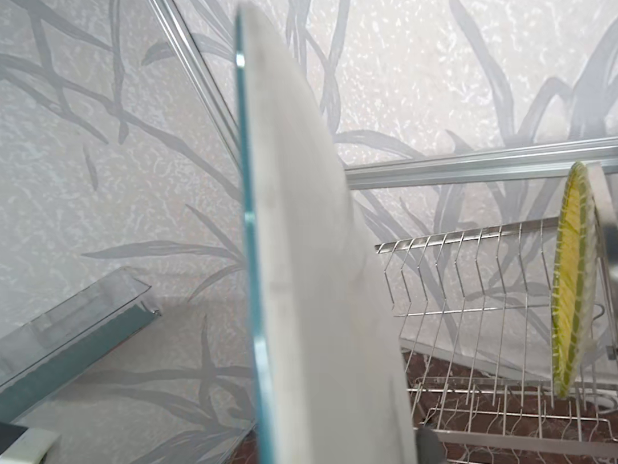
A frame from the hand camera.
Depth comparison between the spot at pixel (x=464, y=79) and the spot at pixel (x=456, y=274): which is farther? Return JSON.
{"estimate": "spot at pixel (x=456, y=274)"}
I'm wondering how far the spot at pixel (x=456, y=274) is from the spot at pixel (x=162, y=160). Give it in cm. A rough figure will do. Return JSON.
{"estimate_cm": 60}
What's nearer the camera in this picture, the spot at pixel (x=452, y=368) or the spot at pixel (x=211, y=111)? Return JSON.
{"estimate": "spot at pixel (x=452, y=368)"}
